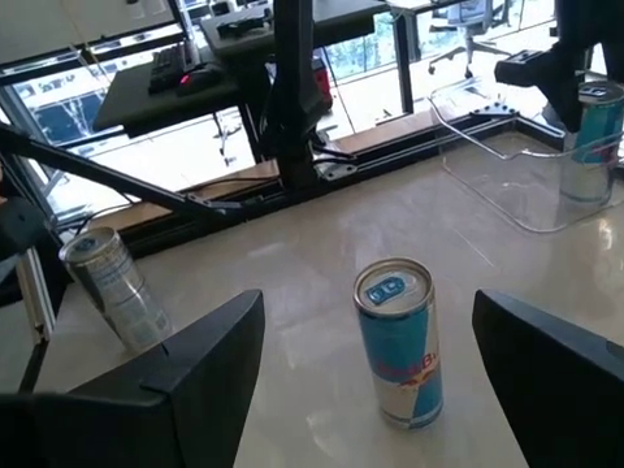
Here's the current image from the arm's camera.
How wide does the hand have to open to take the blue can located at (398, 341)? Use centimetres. 5.0 cm
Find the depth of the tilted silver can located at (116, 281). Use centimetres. 39.4 cm
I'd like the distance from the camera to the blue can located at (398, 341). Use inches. 10.4 in
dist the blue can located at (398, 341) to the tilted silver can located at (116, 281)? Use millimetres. 278 mm
